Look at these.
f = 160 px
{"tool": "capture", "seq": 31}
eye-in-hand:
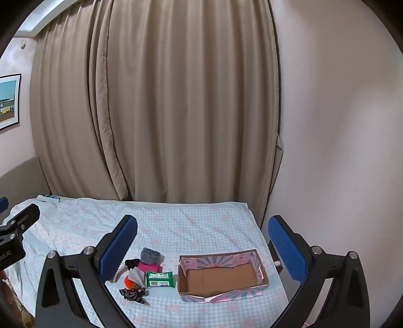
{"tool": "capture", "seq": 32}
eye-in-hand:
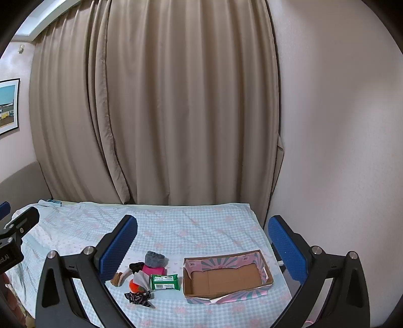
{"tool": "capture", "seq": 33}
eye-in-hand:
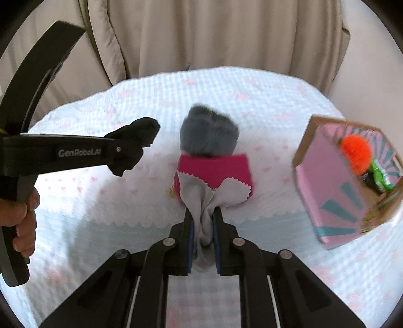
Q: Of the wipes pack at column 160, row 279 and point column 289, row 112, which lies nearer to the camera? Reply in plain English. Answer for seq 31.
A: The nearer to the camera, of the wipes pack at column 160, row 279 and point column 289, row 112, is the wipes pack at column 160, row 279.
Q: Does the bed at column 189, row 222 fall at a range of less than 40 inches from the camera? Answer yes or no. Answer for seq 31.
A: yes
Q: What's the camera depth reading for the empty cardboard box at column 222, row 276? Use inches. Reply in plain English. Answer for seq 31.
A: The empty cardboard box at column 222, row 276 sits 21 inches from the camera.
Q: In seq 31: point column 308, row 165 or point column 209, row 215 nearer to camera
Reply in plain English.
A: Of the two, point column 308, row 165 and point column 209, row 215, the one nearest the camera is point column 308, row 165.
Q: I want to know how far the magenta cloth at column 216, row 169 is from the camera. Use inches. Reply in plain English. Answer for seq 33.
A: The range from the camera to the magenta cloth at column 216, row 169 is 8 inches.
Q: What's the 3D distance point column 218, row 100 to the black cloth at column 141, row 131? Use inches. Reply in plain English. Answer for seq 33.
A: The 3D distance between point column 218, row 100 and the black cloth at column 141, row 131 comes to 11 inches.
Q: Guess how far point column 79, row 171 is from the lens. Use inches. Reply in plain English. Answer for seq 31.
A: Seen from the camera, point column 79, row 171 lies at a depth of 38 inches.
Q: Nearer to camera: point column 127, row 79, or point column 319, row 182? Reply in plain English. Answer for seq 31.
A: Of the two, point column 127, row 79 and point column 319, row 182, the one nearest the camera is point column 319, row 182.
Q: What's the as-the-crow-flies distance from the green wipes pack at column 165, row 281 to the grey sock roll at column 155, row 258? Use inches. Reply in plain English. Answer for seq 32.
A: The actual distance between the green wipes pack at column 165, row 281 and the grey sock roll at column 155, row 258 is close to 5 inches.
